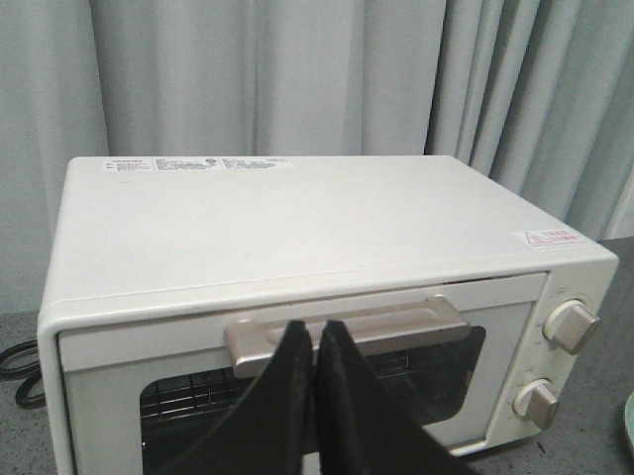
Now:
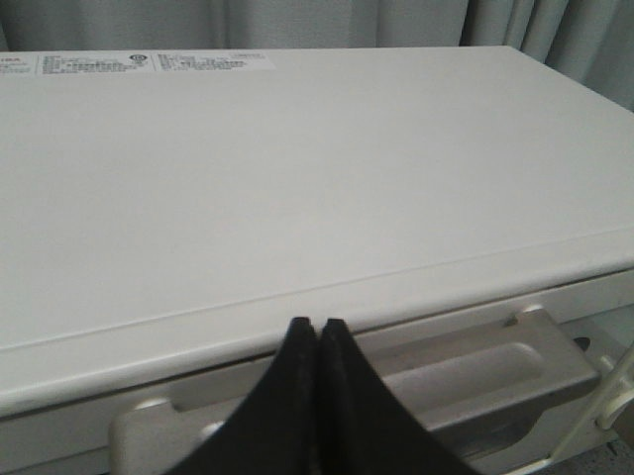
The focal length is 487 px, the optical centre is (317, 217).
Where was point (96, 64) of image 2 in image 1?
[187, 164]
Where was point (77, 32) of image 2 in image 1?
[157, 144]
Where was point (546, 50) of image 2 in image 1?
[493, 151]
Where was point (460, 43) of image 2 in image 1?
[426, 147]
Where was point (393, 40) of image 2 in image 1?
[375, 145]
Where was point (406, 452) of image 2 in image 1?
on the gripper
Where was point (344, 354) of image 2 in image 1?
on the gripper
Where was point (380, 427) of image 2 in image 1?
on the gripper
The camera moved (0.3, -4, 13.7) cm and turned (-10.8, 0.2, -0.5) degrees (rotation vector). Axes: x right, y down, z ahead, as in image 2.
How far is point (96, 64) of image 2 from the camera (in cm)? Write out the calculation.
In image 1: (187, 164)
Lens distortion: small
Without the rotation = (187, 164) rotated by (10.8, -0.2, 0.5) degrees = (181, 67)
Disparity in x = 181 - 96 = 85 px
Pixels from centre = 181 - 317 = -136 px
Depth = (focal length * move right - pixels from centre * move ahead) / disparity = (487 * 0.3 - (-136) * 13.7) / 85 = (146.1 - (-1863.2)) / 85 = 2009.3 / 85 = 23.6 cm
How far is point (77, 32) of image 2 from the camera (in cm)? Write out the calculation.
In image 1: (157, 144)
Lens distortion: small
Without the rotation = (157, 144) rotated by (10.8, -0.2, 0.5) degrees = (148, 45)
Disparity in x = 148 - 77 = 71 px
Pixels from centre = 148 - 317 = -169 px
Depth = (focal length * move right - pixels from centre * move ahead) / disparity = (487 * 0.3 - (-169) * 13.7) / 71 = (146.1 - (-2315.3)) / 71 = 2461.4 / 71 = 34.7 cm
